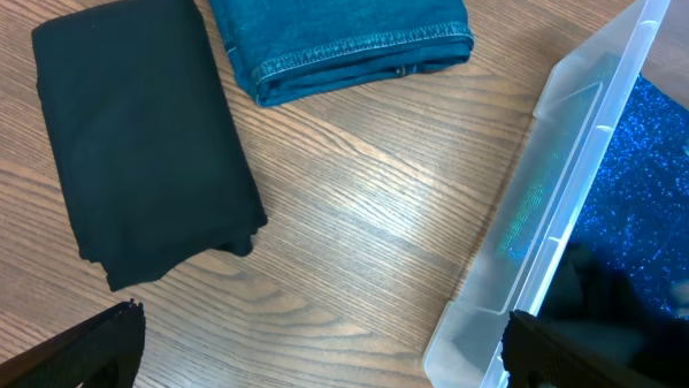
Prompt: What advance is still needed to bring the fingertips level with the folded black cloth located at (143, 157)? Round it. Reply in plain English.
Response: About 21 cm.

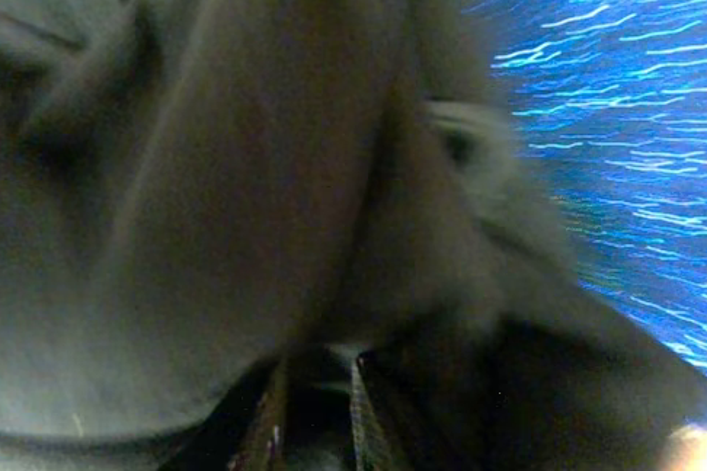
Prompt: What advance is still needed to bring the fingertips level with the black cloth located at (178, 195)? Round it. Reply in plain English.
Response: About 3 cm.

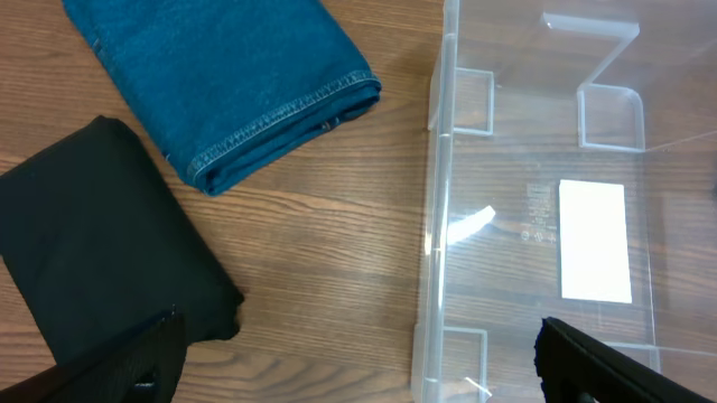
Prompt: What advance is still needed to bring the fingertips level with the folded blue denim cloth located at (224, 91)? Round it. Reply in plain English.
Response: About 27 cm.

